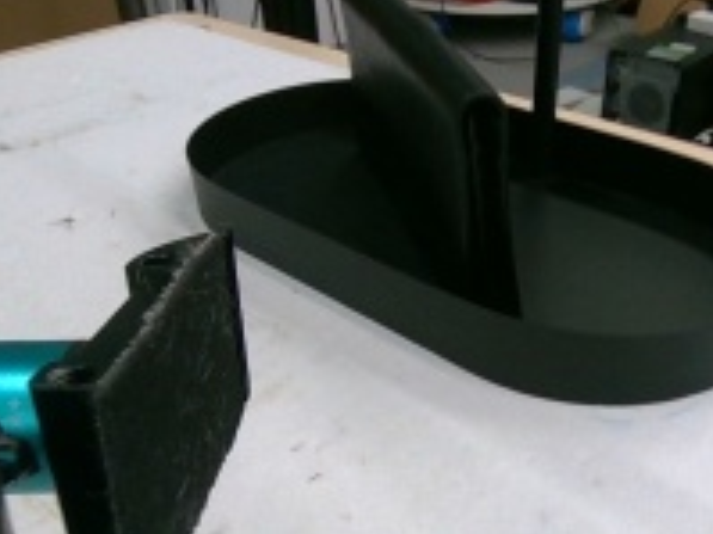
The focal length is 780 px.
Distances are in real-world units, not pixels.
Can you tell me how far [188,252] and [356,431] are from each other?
16.3 cm

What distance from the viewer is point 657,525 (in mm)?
207

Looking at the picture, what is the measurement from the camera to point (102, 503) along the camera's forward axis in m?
0.075

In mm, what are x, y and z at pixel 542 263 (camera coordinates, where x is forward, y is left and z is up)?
(330, -81, 1)

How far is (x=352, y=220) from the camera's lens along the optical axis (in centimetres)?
37.5

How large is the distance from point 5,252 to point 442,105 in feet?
0.741

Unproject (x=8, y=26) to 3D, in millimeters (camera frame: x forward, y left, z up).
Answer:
(1872, 767, 532)

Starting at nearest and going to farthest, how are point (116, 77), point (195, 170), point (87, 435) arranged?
1. point (87, 435)
2. point (195, 170)
3. point (116, 77)

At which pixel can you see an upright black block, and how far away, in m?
(428,123), 0.281 m

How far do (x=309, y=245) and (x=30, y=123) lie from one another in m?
0.286

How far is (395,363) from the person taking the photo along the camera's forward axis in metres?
0.280

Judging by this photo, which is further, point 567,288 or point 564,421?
point 567,288

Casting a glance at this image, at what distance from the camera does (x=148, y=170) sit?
0.446m

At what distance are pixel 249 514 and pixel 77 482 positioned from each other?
16.0 centimetres

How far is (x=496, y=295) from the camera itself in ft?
0.913

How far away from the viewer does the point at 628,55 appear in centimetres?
153.2

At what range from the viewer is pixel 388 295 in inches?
11.37

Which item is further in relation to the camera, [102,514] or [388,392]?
[388,392]
